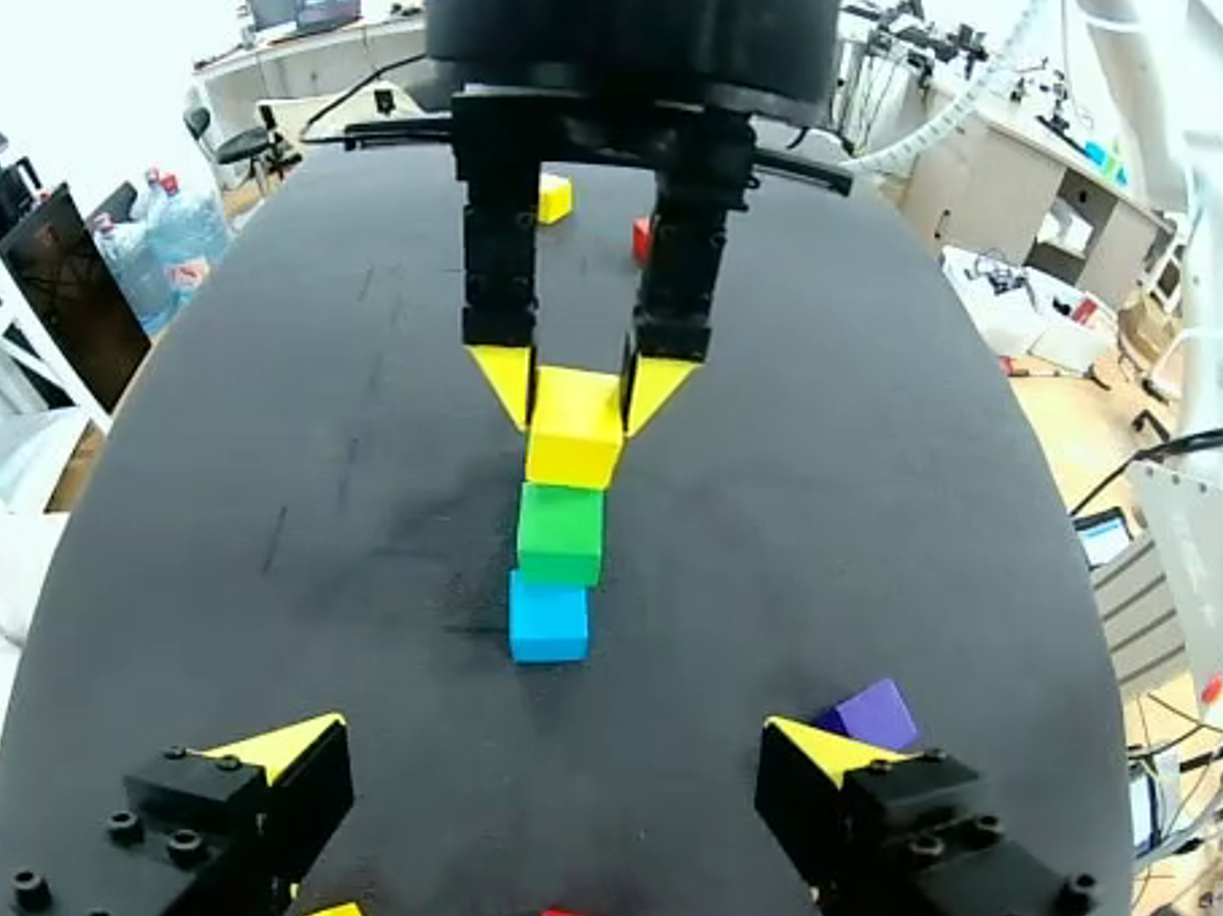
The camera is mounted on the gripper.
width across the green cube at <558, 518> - 3.0 cm
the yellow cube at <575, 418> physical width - 2.9 cm
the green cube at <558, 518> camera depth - 20.7 cm
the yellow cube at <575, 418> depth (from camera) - 18.7 cm
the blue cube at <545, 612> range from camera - 21.8 cm
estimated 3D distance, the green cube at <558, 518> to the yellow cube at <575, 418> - 3.9 cm
